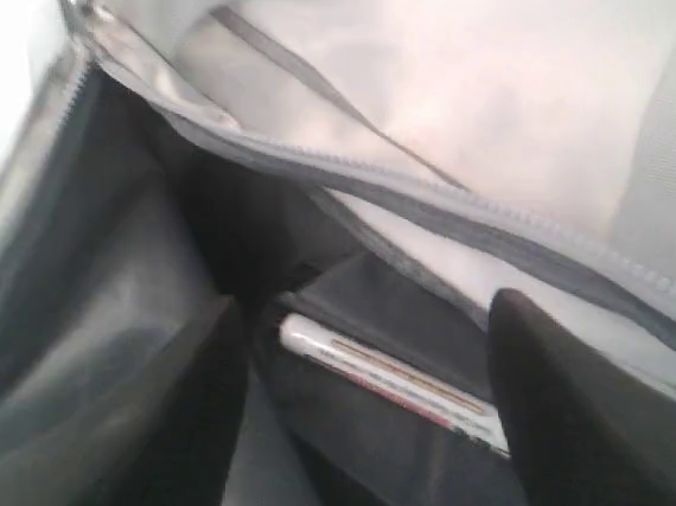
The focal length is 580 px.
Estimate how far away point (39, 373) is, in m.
0.243
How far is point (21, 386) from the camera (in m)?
0.242
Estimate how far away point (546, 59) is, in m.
0.234
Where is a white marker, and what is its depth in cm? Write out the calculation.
Pixel: (387, 376)
Edge pixels: (390, 399), (406, 365)
Size in pixels = sqrt((406 - 390)^2 + (399 - 365)^2) = 38 px
Real size ≈ 1.3 cm
Distance from the camera = focal length * real size / size in pixels = 580 * 1.3 / 38 = 19.8 cm
